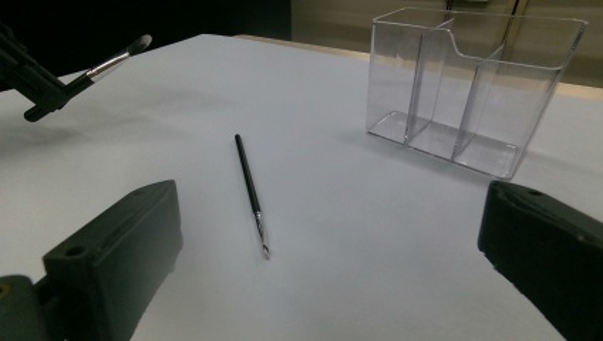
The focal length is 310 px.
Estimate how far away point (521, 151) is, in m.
0.209
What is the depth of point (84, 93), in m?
0.425
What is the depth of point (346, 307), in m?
0.159
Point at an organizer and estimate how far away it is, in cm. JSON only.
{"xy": [468, 67], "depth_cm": 20.5}
